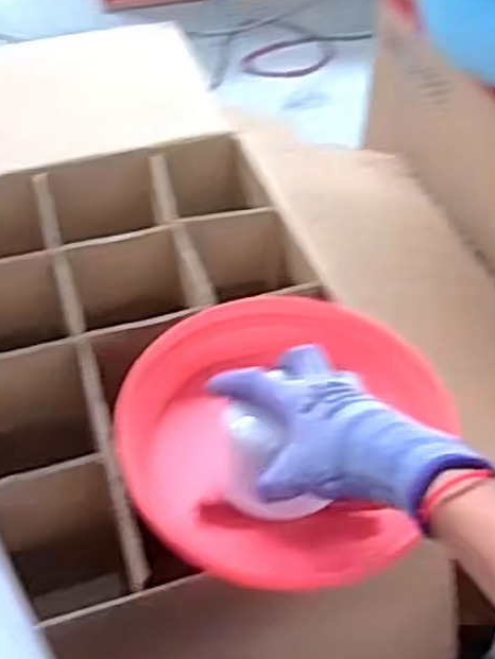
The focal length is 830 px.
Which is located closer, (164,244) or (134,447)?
(134,447)

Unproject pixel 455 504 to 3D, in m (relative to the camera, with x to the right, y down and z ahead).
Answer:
(0.101, 0.084, 0.422)

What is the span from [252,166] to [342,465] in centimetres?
45.8

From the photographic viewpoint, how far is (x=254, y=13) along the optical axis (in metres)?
2.162

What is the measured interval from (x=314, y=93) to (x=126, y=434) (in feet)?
4.796

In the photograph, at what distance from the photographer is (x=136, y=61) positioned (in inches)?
39.58

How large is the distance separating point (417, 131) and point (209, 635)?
2.364 ft

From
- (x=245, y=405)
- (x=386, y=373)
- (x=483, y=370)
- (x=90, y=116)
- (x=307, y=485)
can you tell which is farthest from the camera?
(x=90, y=116)

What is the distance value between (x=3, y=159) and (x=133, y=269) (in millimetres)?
291

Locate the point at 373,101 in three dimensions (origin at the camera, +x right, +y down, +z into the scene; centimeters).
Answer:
(18.6, -33.8, 120.9)

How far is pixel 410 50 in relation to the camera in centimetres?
105.5

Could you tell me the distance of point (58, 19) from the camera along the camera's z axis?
215.8cm

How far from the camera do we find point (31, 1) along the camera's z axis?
2.270m

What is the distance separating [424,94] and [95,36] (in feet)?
1.394

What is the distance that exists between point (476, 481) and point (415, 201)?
474 mm

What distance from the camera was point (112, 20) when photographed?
2220mm

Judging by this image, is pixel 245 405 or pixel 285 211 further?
pixel 285 211

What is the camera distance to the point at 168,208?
0.837 m

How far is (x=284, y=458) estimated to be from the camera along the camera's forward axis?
1.666 ft

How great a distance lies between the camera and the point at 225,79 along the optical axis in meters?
1.951

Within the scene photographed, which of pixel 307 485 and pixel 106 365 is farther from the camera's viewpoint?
pixel 106 365

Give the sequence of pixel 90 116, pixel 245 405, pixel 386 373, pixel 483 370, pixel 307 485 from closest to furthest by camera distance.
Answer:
pixel 307 485
pixel 245 405
pixel 386 373
pixel 483 370
pixel 90 116

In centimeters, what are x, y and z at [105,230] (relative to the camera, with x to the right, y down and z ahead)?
(-15.1, -10.5, 87.2)
